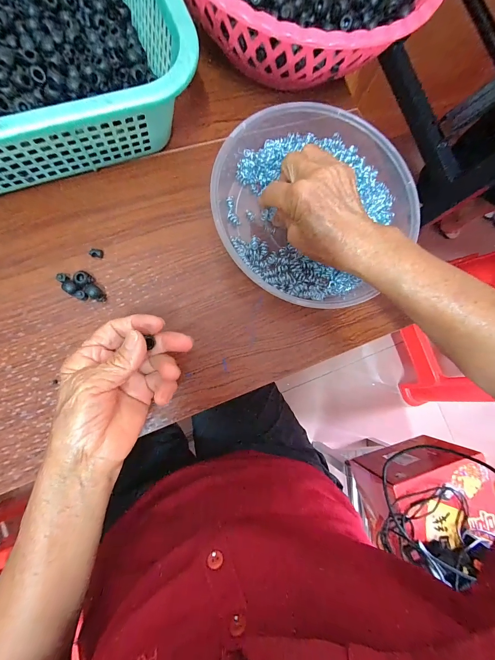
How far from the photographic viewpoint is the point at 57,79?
26.0cm

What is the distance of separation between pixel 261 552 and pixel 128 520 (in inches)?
6.89

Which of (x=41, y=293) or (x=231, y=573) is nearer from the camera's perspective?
(x=231, y=573)

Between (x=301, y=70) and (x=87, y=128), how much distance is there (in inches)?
8.92

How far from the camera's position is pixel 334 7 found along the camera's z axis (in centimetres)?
29.4

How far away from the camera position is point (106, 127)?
0.822ft

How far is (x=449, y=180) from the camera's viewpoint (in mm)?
407

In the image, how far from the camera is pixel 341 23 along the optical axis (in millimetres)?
299

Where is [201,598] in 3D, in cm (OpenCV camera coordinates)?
(-3.5, 20.5, 21.4)

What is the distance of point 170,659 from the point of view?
0.608ft

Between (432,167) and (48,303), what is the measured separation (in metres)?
0.55

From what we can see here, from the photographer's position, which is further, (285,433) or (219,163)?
(285,433)

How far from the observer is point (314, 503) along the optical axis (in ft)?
0.99

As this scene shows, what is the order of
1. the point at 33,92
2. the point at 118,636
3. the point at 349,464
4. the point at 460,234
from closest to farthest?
the point at 118,636 → the point at 33,92 → the point at 349,464 → the point at 460,234

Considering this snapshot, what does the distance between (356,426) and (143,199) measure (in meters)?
0.86

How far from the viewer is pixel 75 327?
0.936 ft

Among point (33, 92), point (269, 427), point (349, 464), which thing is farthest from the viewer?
point (349, 464)

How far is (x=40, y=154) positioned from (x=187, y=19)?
171 mm

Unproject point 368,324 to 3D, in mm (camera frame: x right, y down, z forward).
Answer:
(142, -6, 329)

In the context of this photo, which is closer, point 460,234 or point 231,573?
point 231,573

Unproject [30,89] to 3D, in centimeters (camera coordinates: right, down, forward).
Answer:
(-19.8, -21.9, 25.6)

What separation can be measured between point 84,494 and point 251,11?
0.42 meters

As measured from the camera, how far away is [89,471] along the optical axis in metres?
0.21
